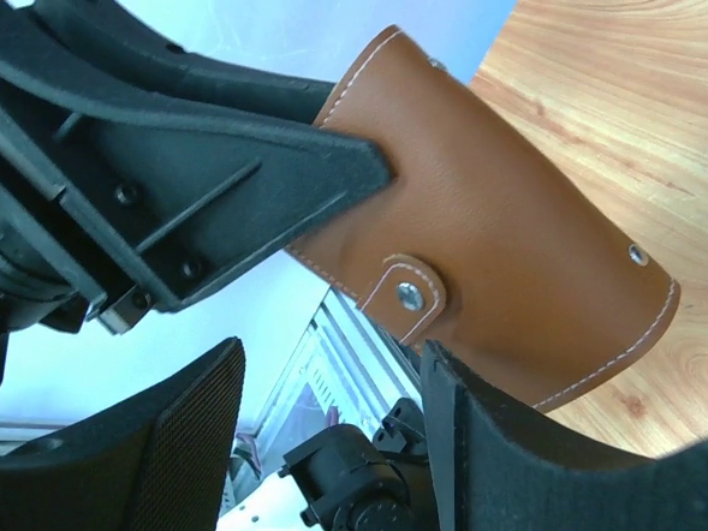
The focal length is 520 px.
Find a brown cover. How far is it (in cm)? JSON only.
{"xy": [551, 299], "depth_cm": 13.3}
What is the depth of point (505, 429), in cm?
8.3
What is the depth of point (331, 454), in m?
0.391
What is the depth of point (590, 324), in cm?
13.2
